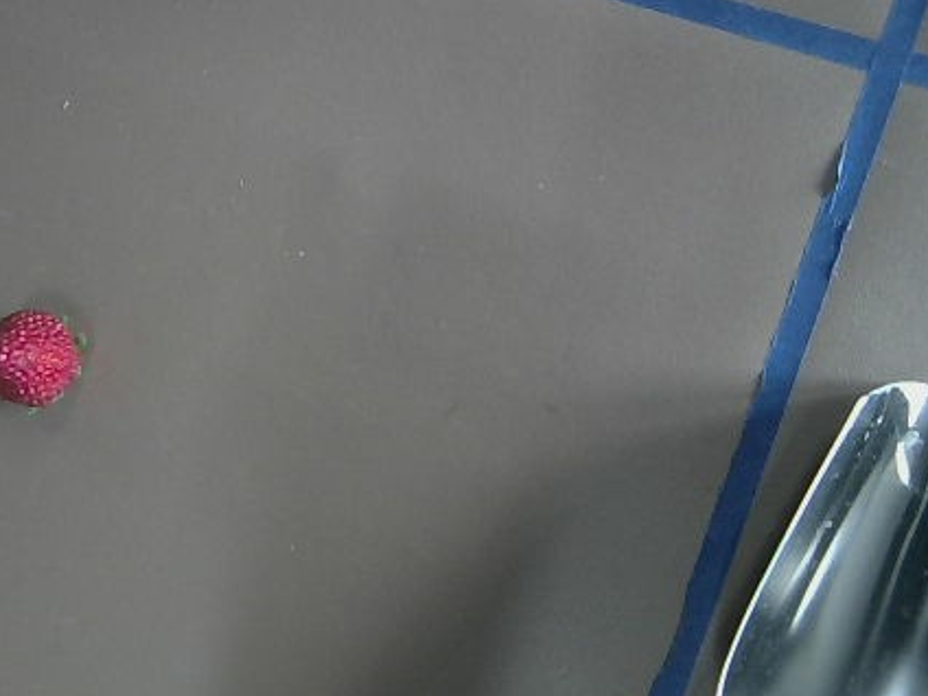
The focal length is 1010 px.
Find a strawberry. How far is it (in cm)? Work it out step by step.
Pixel: (31, 346)
Endpoints: (31, 309), (31, 406)
Size in the image = 406 - 309 = 97 px
Physical size ≈ 3.2 cm
Depth = focal length × physical size / size in the image = 1010 × 3.2 / 97 = 33.3 cm
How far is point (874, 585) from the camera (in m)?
0.289
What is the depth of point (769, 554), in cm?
31.0
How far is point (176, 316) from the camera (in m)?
0.346
